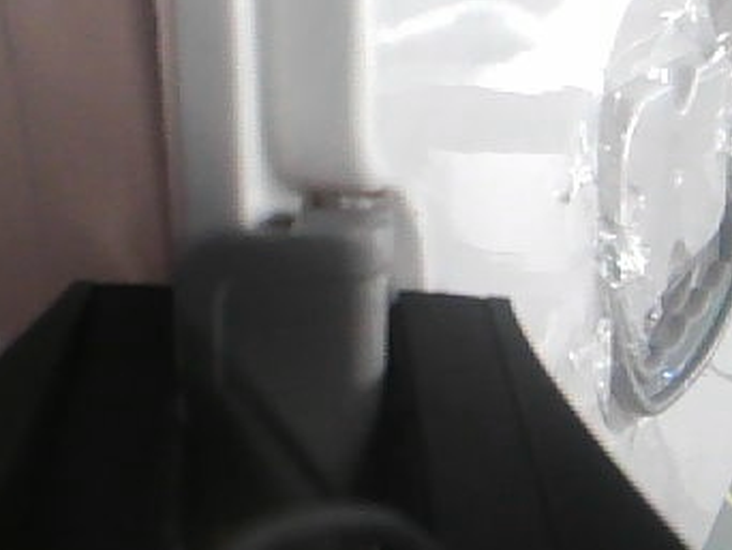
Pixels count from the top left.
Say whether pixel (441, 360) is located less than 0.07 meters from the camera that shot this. Nope
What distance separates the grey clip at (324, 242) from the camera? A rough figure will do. 0.10 meters
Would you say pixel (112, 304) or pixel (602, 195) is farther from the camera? Pixel (602, 195)
